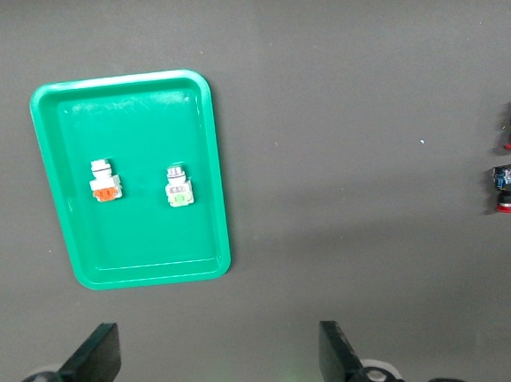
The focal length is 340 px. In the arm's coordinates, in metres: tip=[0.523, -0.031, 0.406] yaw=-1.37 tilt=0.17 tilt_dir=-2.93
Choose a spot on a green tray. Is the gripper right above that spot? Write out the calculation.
Green tray: at (146, 123)
Spot straight below the gripper: (235, 188)
Gap right in the picture ≈ -0.135 m
Gap up in the picture ≈ 0.108 m
Picture right, in the arm's axes = (cos(yaw), sin(yaw)) = (cos(-1.37), sin(-1.37)) = (0.199, -0.980)
Picture up, in the arm's axes = (-sin(yaw), cos(yaw)) = (0.980, 0.199)
Move = gap right × picture right + gap up × picture up = -0.135 × (0.199, -0.980) + 0.108 × (0.980, 0.199) = (0.079, 0.154) m
Goal = tip + move = (0.523, -0.031) + (0.079, 0.154) = (0.602, 0.123) m
Distance to move = √(0.079² + 0.154²) = 0.173 m
Lined up (within 0.02 m)? 0.173 ≥ 0.02, so no
